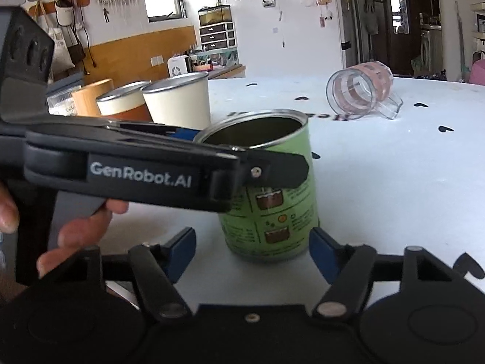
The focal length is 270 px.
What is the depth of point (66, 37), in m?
1.505
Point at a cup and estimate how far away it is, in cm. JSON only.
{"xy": [178, 101], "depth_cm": 26.2}
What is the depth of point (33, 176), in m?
0.069
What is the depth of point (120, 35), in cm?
197.8
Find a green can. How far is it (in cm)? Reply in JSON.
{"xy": [267, 225], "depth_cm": 15.3}
